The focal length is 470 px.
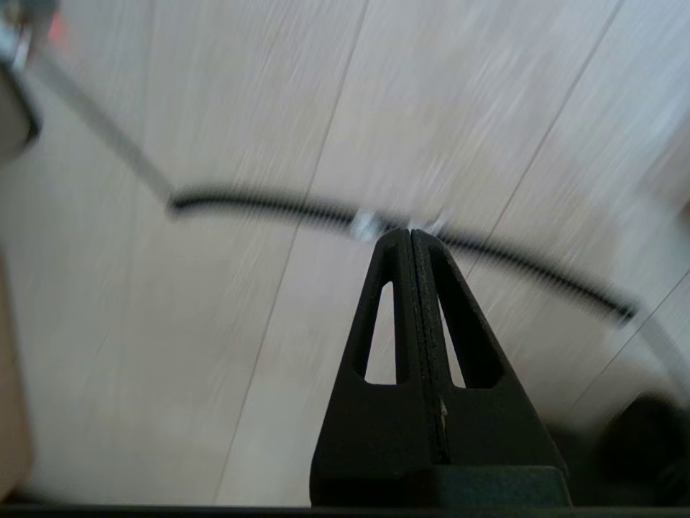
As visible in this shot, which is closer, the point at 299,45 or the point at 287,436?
the point at 299,45

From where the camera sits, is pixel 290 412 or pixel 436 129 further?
pixel 290 412

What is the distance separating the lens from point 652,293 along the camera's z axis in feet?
1.69

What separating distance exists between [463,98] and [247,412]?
0.57m

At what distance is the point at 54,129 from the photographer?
60.6 centimetres

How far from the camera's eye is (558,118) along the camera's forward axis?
0.46 meters

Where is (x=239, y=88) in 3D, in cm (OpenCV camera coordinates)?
(-11.5, -18.8, 52.4)

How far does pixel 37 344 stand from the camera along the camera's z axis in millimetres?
801

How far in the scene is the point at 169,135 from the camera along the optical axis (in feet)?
1.87

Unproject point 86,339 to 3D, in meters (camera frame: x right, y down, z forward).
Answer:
(-0.412, 0.128, 0.768)

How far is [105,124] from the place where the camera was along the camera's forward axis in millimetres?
583

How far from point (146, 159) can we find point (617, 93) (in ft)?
1.74

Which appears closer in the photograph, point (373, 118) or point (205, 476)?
point (373, 118)

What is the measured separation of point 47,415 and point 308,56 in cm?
82.4

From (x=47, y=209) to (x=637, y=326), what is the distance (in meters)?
0.78

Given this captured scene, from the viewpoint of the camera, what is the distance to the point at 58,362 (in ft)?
2.66

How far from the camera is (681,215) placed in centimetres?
47.1

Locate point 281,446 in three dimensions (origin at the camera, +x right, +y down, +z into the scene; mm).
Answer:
(-105, 312, 783)

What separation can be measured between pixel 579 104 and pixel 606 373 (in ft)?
1.11

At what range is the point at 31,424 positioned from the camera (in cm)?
87.4

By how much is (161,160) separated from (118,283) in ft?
0.71
